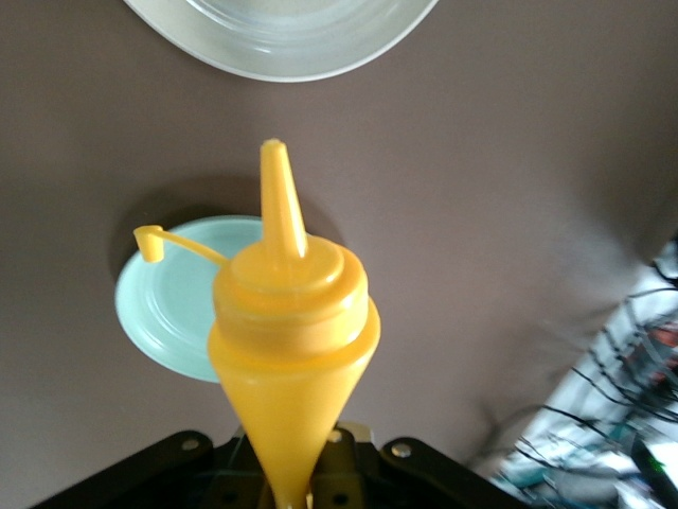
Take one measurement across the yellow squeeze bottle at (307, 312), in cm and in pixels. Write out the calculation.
Real span ≈ 4.0 cm
Endpoints: (212, 363), (367, 281)
Apparent span = √((367 - 212)² + (363 - 281)²) = 175 px
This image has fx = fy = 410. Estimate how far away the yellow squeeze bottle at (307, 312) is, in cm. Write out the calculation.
Depth = focal length · real span / apparent span = 410 · 4.0 / 175 = 9.4 cm
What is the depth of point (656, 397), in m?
0.622
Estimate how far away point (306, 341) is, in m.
0.088
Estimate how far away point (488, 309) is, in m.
0.434
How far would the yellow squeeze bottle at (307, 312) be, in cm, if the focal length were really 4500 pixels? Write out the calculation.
Depth = focal length · real span / apparent span = 4500 · 4.0 / 175 = 102.9 cm
